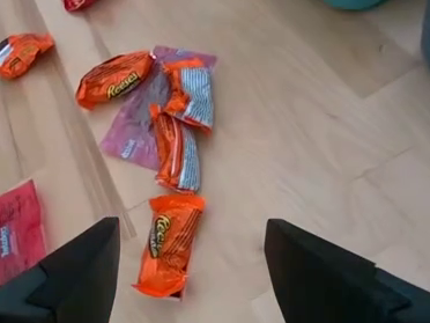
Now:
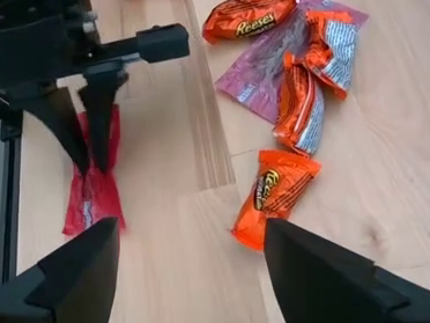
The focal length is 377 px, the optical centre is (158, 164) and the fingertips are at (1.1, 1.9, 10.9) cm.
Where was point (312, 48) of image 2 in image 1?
[173, 95]
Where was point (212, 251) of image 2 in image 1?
[127, 310]
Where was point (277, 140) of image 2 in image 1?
[162, 186]
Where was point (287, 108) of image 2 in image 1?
[164, 154]
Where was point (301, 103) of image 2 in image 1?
[173, 147]
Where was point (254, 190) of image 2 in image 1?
[149, 239]
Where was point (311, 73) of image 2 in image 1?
[175, 118]
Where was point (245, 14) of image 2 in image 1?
[112, 78]
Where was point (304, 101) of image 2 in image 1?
[175, 145]
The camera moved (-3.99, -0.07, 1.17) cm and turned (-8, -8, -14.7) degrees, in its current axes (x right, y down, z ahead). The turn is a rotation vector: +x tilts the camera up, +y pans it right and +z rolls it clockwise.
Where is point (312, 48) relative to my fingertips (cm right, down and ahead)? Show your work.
Same point in image 1: (173, 95)
Lens distortion: small
Corrected for the turn = (173, 95) rotated by (8, 8, 14.7) degrees = (252, 51)
Parallax in x = 252 - 312 = -60 px
Pixels from centre = 252 - 158 = 94 px
Depth = (focal length × move right - pixels from centre × move ahead) / parallax = (377 × (-3.99) - 94 × 1.17) / (-60) = (-1504.23 - 109.98) / (-60) = -1614.21 / (-60) = 26.9 cm
Right of the camera ≈ 11.0 cm
Down from the camera ≈ -8.4 cm
Offset = (right, down, depth) - fingertips = (11.0, -8.4, 26.9) - (1.1, 1.9, 10.9) = (9.9, -10.3, 16.0) cm
Would the fingertips close on that exact spot? no
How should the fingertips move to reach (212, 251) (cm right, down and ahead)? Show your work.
Same point in image 1: (127, 310)
Lens distortion: small
Corrected for the turn = (127, 310) rotated by (8, 8, 14.7) degrees = (152, 247)
Parallax in x = 152 - 212 = -60 px
Pixels from centre = 152 - 158 = -6 px
Depth = (focal length × move right - pixels from centre × move ahead) / parallax = (377 × (-3.99) - (-6) × 1.17) / (-60) = (-1504.23 - (-7.02)) / (-60) = -1497.21 / (-60) = 25.0 cm
Right of the camera = (x - centre x) × depth / focal length = (212 - 158) × 25.0 / 377 = 3.6 cm
Down from the camera = (y - centre y) × depth / focal length = (251 - 164) × 25.0 / 377 = 5.8 cm
Offset = (right, down, depth) - fingertips = (3.6, 5.8, 25.0) - (1.1, 1.9, 10.9) = (2.5, 3.9, 14.1) cm
Would the fingertips close on that exact spot? no
